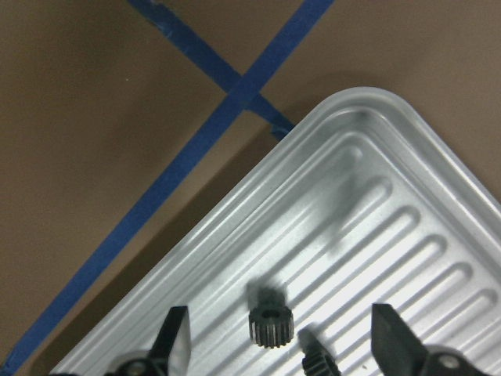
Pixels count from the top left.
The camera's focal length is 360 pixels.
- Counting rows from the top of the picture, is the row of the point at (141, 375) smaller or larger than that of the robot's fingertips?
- Larger.
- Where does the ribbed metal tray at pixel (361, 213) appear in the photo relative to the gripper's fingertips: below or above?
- Above.
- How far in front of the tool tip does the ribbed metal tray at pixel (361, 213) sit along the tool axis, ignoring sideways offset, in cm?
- Approx. 2.0 centimeters.
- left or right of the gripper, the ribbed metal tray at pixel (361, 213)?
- Right.
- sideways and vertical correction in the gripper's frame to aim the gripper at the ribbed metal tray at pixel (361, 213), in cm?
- 4.1 centimeters right, then 4.3 centimeters up.
